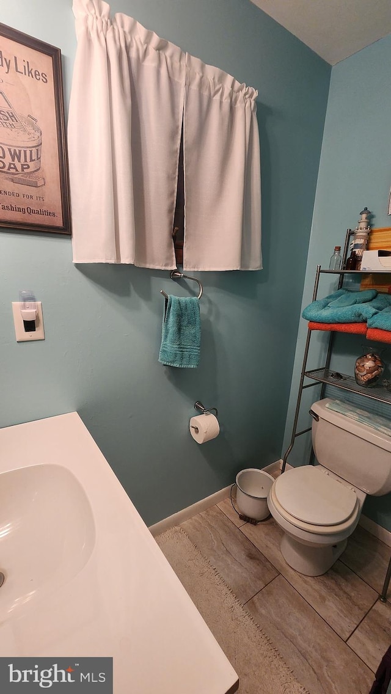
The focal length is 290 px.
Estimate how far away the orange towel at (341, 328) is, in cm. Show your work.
Edges: (308, 327), (367, 329)
Real size: about 27.1 cm
Size in the image = sqrt((367 - 308)^2 + (329 - 327)^2) = 59 px
Distance from the camera = focal length * real size / size in the image = 290 * 27.1 / 59 = 133.2 cm
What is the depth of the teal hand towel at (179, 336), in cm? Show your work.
Edges: (184, 297), (178, 368)
Real size: about 30.2 cm
Size in the image = sqrt((184 - 178)^2 + (368 - 297)^2) = 71 px
Distance from the camera = focal length * real size / size in the image = 290 * 30.2 / 71 = 123.4 cm
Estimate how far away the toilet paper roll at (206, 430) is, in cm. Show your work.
Edges: (204, 413), (204, 443)
Real size: about 14.9 cm
Size in the image = 443 - 413 = 30 px
Distance from the camera = focal length * real size / size in the image = 290 * 14.9 / 30 = 144.0 cm
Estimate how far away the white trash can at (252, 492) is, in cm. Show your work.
Edges: (252, 468), (252, 521)
Real size: about 32.5 cm
Size in the image = 521 - 468 = 53 px
Distance from the camera = focal length * real size / size in the image = 290 * 32.5 / 53 = 177.8 cm
